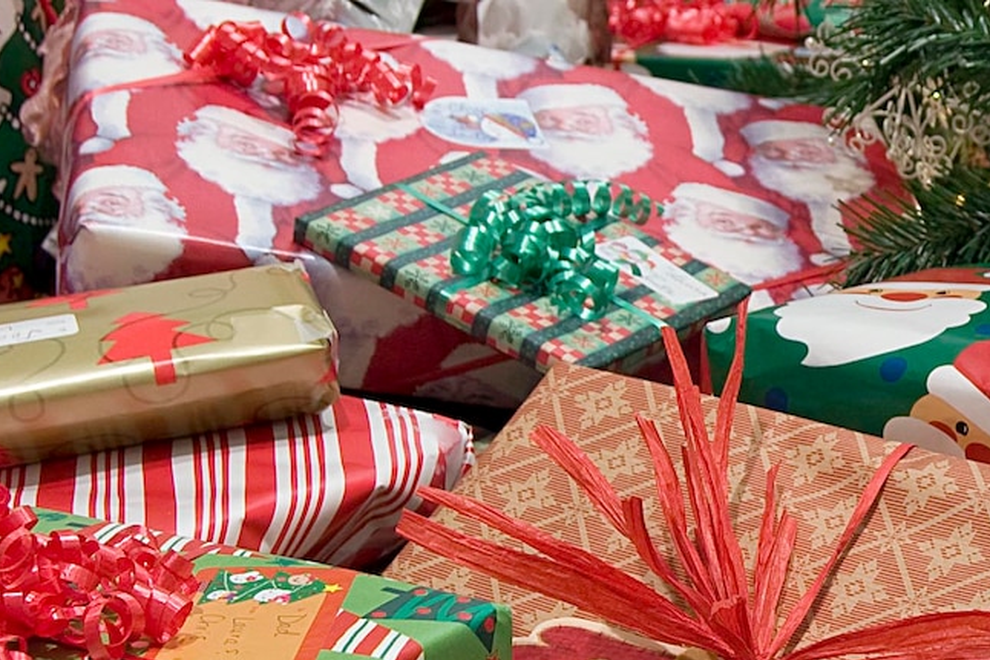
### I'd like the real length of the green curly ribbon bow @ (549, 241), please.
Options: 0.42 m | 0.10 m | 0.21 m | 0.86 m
0.10 m

